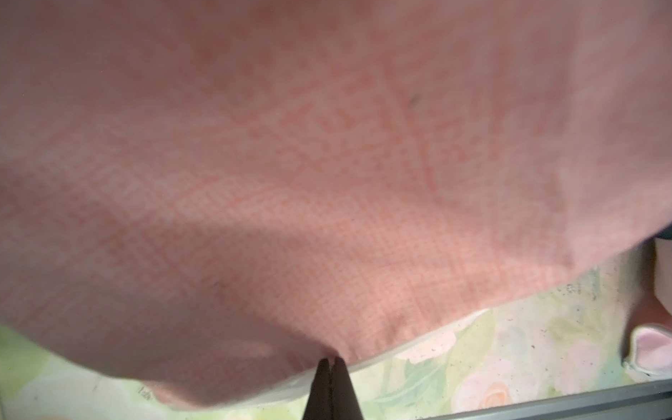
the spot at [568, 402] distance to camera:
207 mm.
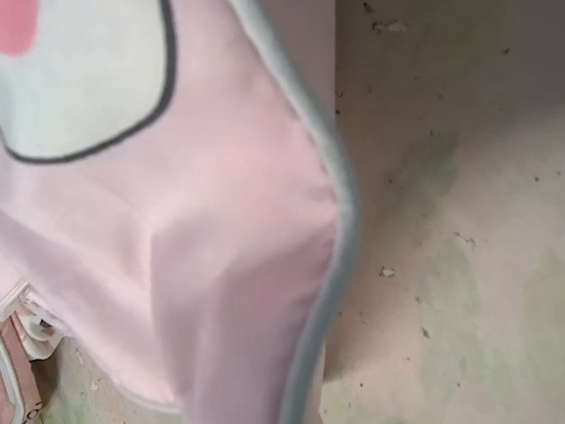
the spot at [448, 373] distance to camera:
188 mm.
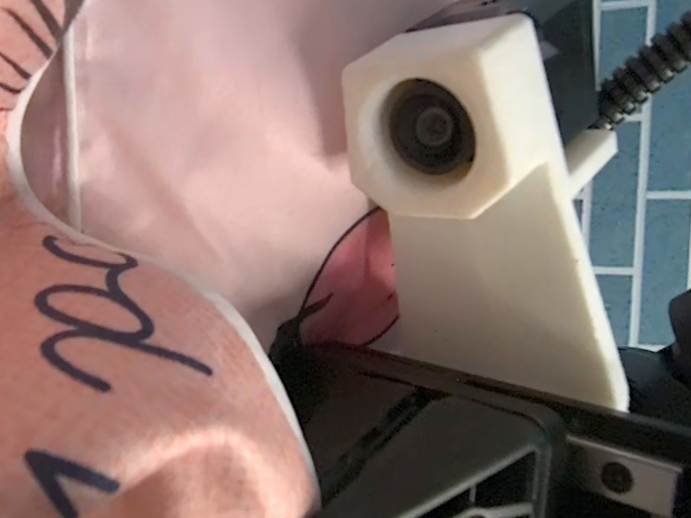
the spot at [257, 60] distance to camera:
143 mm.
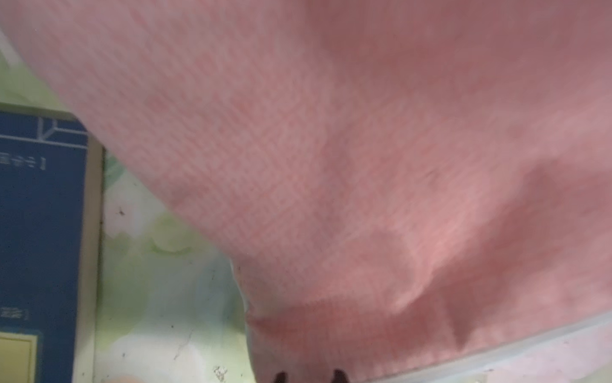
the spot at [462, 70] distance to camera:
87 mm.
